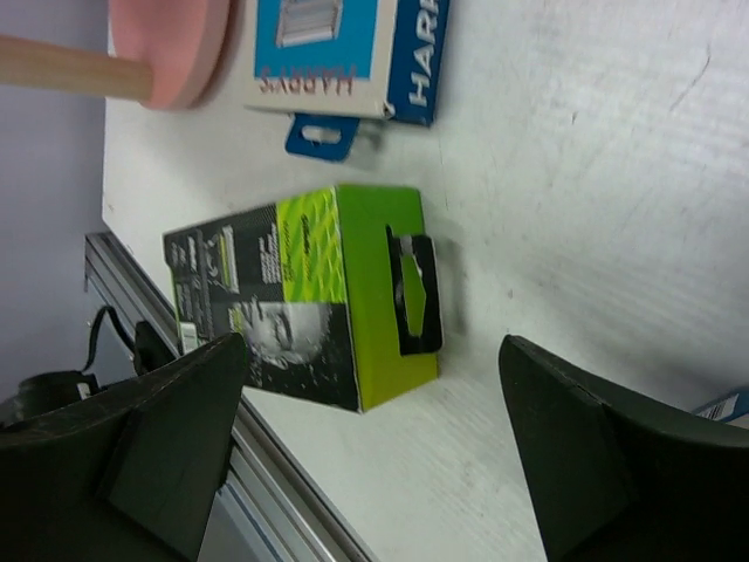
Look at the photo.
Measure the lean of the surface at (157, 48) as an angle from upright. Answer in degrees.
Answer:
90°
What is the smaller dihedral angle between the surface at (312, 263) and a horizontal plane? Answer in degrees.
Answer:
1°
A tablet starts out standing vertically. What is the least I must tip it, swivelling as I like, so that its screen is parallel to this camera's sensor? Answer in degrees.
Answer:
46°
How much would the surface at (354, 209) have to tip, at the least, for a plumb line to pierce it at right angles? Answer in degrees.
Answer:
84°
